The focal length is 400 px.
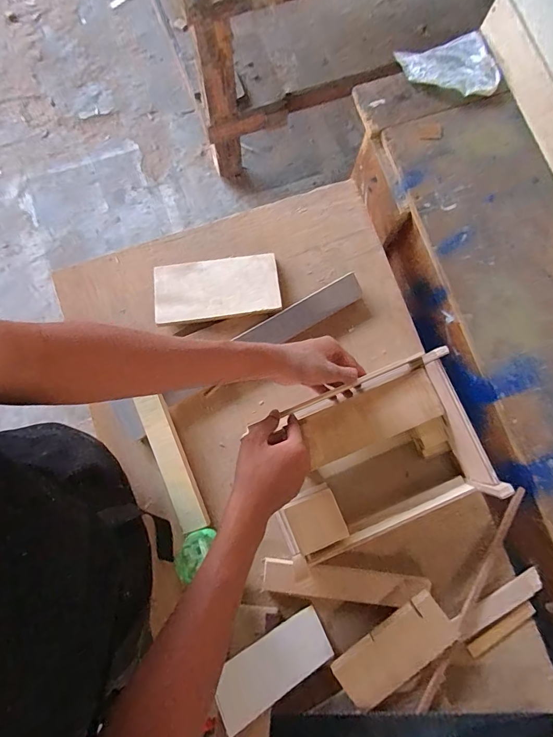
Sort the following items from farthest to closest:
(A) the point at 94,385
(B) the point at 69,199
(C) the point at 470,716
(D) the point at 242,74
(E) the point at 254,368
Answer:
(B) the point at 69,199
(D) the point at 242,74
(C) the point at 470,716
(E) the point at 254,368
(A) the point at 94,385

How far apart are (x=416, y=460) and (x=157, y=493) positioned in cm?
39.0

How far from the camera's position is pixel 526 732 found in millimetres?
528

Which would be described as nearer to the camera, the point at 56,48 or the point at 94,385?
the point at 94,385

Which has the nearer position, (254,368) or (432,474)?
(254,368)

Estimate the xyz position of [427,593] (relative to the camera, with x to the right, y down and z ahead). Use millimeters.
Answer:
(211, 314, 555)

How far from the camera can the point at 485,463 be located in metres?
0.509

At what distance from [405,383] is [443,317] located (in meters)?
0.205

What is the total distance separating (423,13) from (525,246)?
155.2 cm

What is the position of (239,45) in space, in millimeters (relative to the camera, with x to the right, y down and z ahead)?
(-113, -997, 1232)

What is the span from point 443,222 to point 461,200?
53mm

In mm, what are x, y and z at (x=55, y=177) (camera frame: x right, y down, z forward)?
(-837, -725, 1520)

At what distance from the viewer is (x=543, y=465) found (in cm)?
59.1

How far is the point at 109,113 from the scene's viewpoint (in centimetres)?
157.4

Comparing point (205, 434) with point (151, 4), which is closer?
point (205, 434)

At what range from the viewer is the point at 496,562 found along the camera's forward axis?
0.577 meters

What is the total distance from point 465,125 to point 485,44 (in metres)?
0.157

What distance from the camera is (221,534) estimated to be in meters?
0.403

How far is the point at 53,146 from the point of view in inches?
61.01

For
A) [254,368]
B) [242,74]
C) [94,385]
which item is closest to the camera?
[94,385]

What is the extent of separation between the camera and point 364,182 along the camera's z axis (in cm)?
74.9

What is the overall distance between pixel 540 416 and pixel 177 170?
1445 mm

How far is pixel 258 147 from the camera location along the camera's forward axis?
4.870 ft
